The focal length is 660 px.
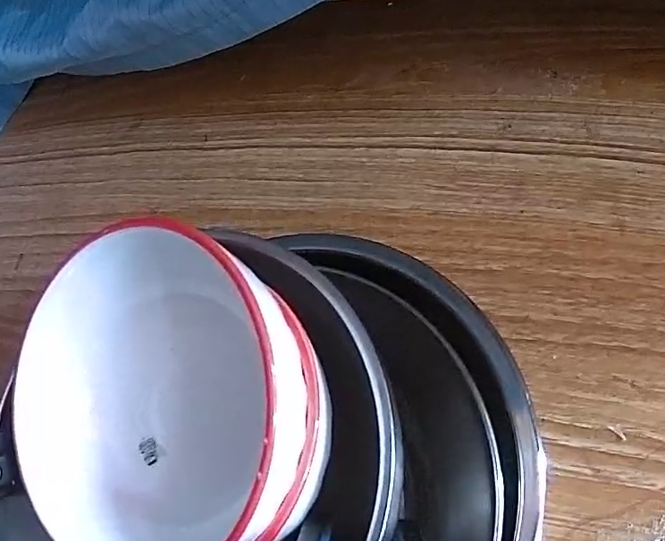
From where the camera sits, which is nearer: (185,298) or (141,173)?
(185,298)

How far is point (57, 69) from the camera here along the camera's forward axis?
30.5 centimetres

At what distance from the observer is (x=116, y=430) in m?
0.155

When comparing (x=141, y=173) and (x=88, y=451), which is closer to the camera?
(x=88, y=451)

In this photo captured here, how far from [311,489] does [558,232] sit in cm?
13.5

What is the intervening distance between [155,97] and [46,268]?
0.106 metres

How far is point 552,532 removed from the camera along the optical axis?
0.177 m

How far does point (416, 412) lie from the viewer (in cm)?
17.7

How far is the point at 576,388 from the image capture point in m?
0.193

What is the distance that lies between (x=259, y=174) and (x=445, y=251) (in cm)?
9.3

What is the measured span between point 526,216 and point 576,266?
0.084 feet

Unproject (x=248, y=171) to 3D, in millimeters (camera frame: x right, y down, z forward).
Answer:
(-36, -44, 285)

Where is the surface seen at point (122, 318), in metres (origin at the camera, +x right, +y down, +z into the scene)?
(-0.049, 0.010, 0.151)

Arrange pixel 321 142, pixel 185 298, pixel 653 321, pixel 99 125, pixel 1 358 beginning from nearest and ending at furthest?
pixel 185 298
pixel 653 321
pixel 321 142
pixel 1 358
pixel 99 125

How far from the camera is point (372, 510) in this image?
0.127m

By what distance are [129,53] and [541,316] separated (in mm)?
208

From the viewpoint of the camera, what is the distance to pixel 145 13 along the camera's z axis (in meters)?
0.249

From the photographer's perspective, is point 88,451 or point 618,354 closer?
point 88,451

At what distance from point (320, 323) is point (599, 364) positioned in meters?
0.097

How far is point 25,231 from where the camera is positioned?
33.8cm

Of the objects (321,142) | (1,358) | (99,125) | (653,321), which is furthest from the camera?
(99,125)

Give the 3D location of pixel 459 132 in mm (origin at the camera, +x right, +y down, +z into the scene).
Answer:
(49, -54, 250)

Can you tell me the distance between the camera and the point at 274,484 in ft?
0.383
